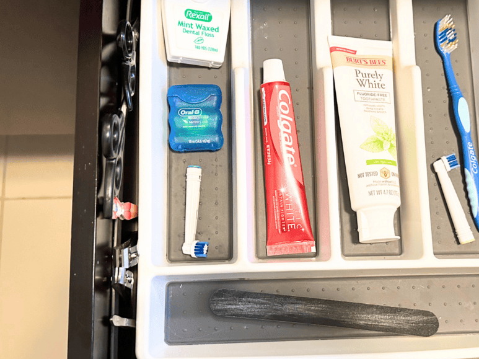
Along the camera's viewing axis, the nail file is 47.1cm out.
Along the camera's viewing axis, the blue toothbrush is 50.3cm out.
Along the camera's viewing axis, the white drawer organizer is 47.0cm out.
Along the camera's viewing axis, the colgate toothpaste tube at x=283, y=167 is 48.3cm out.
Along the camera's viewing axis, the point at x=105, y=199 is 41.0cm out.
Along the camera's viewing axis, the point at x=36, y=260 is 51.9cm out.
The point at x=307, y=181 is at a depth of 50.2cm.
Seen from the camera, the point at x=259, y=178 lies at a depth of 49.8cm.
